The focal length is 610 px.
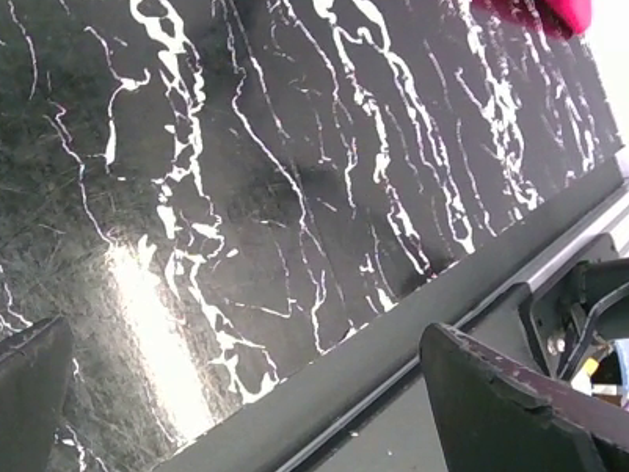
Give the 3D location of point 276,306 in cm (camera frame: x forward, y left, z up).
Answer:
(28.9, 1.8, -3.4)

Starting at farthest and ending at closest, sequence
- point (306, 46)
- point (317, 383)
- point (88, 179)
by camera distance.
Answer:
point (306, 46) > point (317, 383) > point (88, 179)

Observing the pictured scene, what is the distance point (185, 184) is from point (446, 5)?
30.5 centimetres

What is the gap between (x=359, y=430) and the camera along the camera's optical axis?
1.015ft

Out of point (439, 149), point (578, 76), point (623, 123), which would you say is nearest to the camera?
point (439, 149)

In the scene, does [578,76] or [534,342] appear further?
[578,76]

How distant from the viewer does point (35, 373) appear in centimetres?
11.8

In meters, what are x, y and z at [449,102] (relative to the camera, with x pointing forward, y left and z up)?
(0.451, -0.095, 0.095)

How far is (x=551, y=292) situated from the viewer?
48.0 centimetres

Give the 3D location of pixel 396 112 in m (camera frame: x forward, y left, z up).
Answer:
(0.399, -0.051, 0.078)

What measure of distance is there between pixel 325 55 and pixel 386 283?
0.14m

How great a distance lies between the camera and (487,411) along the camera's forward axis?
111 mm

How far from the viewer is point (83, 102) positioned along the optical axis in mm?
239

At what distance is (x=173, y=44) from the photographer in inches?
11.01

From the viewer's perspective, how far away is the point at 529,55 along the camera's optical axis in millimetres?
573

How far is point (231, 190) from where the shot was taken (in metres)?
0.28

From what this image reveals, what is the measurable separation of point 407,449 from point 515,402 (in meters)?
0.24

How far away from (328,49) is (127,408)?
0.776 feet

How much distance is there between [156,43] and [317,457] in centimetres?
20.7

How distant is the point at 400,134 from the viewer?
1.304 ft

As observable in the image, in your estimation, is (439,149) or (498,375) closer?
(498,375)

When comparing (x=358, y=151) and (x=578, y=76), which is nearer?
(x=358, y=151)

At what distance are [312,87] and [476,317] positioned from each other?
0.20 m
